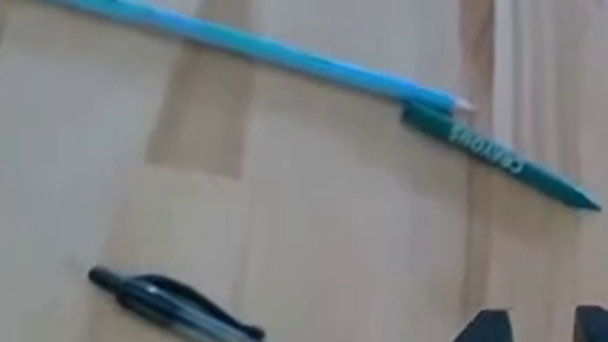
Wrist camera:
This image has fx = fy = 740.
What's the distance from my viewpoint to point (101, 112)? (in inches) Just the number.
10.5
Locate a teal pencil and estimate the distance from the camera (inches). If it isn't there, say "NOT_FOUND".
(272, 49), 11.1 inches
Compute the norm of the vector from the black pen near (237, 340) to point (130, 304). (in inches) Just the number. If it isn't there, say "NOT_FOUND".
1.3
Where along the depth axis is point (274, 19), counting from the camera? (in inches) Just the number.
11.4
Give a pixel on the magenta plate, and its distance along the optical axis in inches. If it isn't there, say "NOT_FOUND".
NOT_FOUND
